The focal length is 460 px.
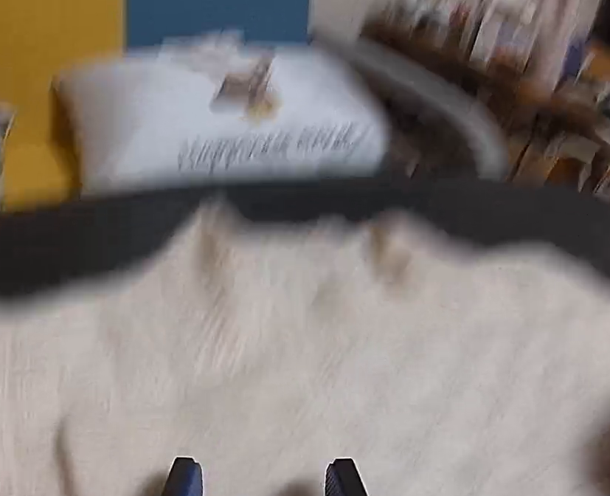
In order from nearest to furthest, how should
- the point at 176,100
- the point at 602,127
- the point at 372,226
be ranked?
the point at 372,226 → the point at 176,100 → the point at 602,127

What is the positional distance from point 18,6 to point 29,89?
0.153 m

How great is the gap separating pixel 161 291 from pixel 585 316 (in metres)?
0.250

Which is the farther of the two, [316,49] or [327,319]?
[316,49]

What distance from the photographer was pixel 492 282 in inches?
9.89

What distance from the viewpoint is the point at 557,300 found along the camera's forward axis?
0.255 m

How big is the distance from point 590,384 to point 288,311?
0.165m

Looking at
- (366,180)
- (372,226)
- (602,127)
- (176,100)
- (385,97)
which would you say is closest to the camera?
(372,226)

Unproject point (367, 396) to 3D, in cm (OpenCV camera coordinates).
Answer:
(2.4, 5.4, 16.0)

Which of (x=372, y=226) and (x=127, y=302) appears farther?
(x=372, y=226)

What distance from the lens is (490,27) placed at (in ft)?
3.480

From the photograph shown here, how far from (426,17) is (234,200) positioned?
111.0 cm

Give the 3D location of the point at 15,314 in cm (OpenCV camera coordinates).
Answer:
(-10.9, 2.1, 14.6)

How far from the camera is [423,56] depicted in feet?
3.914

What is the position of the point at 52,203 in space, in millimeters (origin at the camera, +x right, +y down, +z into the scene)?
(-152, -34, 248)

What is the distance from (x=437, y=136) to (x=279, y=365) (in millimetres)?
632

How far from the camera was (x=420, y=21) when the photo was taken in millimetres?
1128

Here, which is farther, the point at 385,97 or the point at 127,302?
the point at 385,97

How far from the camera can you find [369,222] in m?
0.293

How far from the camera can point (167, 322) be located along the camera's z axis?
16.9 cm

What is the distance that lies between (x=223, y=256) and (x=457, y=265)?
13.5cm

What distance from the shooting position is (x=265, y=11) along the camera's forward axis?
790mm

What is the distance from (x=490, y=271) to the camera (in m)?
0.259
